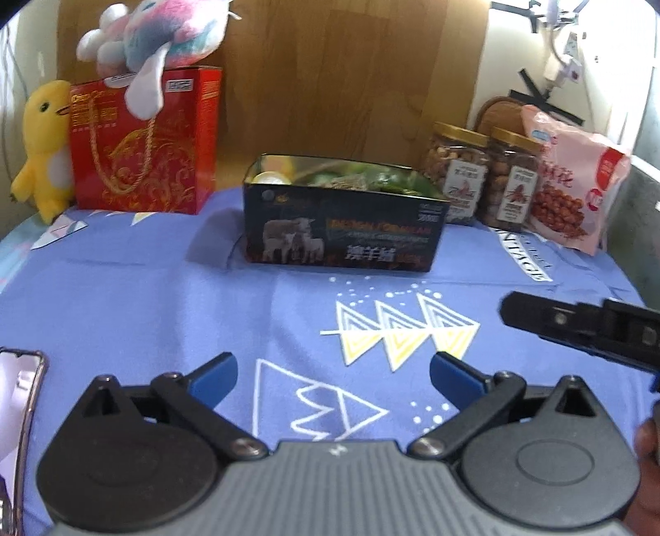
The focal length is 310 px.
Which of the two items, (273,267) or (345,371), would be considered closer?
(345,371)

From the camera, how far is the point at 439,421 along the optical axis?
0.193 metres

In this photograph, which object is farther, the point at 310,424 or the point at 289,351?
the point at 289,351

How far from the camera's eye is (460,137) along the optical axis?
38.7 centimetres

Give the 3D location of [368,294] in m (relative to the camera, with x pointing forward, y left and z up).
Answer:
(0.287, -0.029, -0.010)

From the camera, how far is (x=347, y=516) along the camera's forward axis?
0.041m

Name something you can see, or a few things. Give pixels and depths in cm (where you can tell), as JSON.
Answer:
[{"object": "dark tin box", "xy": [344, 224], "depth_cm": 28.8}, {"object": "red gift box", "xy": [144, 139], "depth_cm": 29.2}, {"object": "blue desk", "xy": [164, 309], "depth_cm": 23.1}, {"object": "pink-and-blue plush toy", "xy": [161, 37]}, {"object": "wooden panel", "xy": [330, 74], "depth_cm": 37.7}, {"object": "yellow plush duck", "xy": [43, 144]}]

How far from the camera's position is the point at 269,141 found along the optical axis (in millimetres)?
435

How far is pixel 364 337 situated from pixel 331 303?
0.146 ft

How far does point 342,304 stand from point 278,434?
5.19 inches

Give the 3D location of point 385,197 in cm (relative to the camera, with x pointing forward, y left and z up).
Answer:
(27.4, -4.3, 7.9)

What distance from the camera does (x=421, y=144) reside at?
0.467m

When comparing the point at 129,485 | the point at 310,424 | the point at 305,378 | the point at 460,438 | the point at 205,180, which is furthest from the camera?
the point at 205,180

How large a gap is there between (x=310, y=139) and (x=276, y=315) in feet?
1.040

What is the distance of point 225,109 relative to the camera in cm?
39.2

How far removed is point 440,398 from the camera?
0.209 meters

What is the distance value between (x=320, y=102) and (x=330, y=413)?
0.420 m

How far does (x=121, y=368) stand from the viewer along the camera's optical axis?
179 mm
